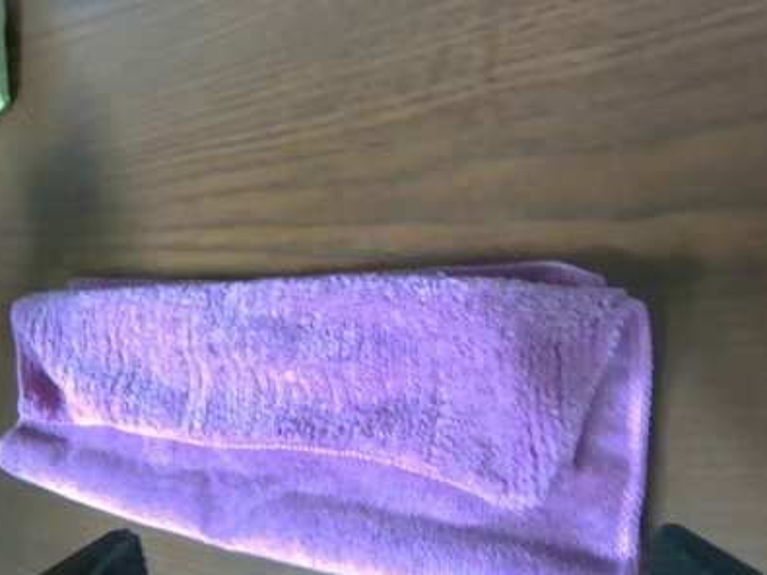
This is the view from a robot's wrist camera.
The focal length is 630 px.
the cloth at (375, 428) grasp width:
10.7 cm
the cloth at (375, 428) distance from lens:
22.5 cm
